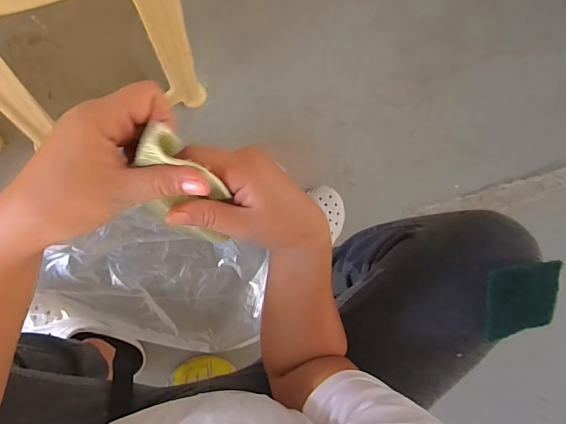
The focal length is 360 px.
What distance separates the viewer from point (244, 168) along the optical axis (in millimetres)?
234

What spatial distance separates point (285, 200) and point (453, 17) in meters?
0.885

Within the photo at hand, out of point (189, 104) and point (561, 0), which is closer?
point (189, 104)

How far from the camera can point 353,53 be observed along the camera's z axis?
850 mm

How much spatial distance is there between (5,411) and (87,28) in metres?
0.668

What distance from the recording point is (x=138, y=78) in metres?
0.723

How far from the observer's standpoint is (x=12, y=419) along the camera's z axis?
345 mm

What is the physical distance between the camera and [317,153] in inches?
31.35

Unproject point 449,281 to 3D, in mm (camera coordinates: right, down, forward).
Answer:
(171, 71, 385)

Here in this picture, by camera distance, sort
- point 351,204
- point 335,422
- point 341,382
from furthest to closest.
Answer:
1. point 351,204
2. point 341,382
3. point 335,422

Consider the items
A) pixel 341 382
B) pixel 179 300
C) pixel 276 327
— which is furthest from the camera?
pixel 179 300

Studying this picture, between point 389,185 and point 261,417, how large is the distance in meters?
0.686

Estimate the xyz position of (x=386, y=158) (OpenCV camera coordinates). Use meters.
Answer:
(0.236, -0.124, 0.853)

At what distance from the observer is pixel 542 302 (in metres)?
0.374

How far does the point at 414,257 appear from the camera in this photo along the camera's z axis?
41.3 cm

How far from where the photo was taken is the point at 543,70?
0.991 m

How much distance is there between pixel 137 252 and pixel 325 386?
1.729 ft

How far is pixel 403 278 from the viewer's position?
1.349ft

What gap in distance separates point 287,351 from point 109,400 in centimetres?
21.8

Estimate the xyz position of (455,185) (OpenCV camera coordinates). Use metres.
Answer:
(0.406, -0.064, 0.888)

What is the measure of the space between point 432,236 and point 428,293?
67 millimetres

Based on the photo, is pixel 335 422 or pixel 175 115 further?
pixel 175 115

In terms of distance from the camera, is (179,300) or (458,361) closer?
(458,361)
